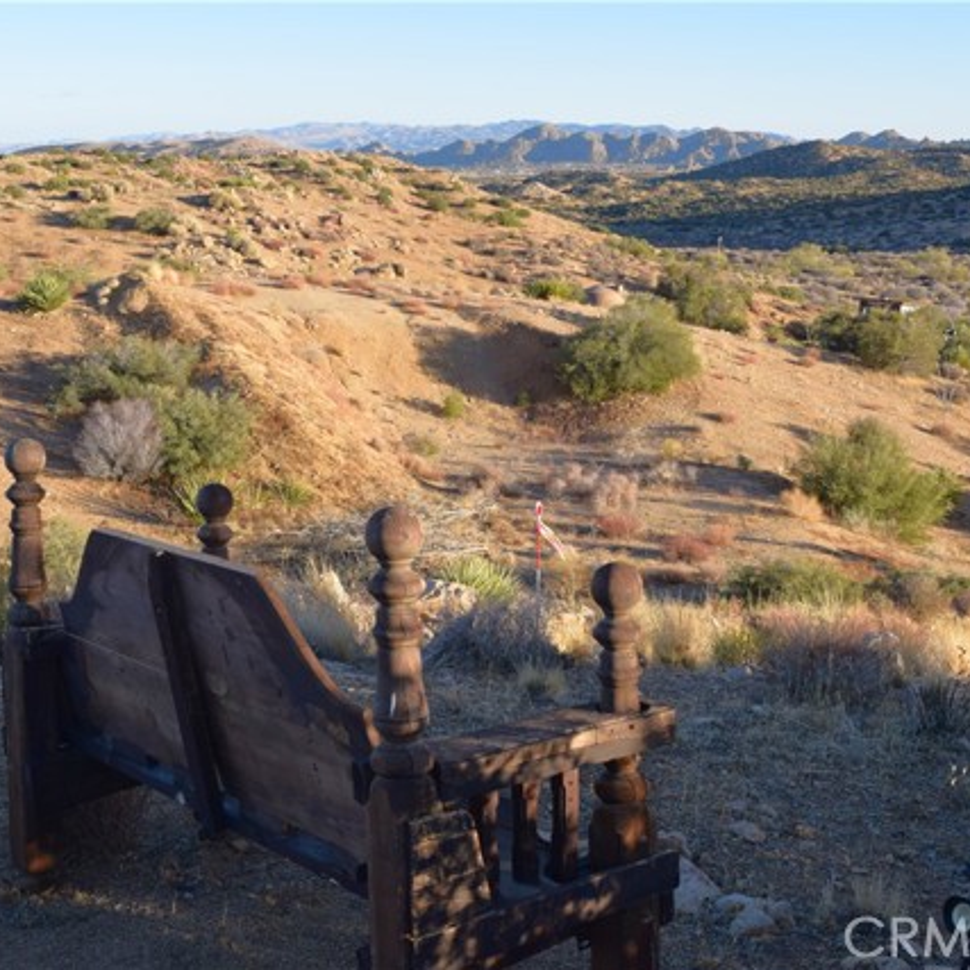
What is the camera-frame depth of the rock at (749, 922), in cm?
458.4
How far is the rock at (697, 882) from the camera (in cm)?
482.4
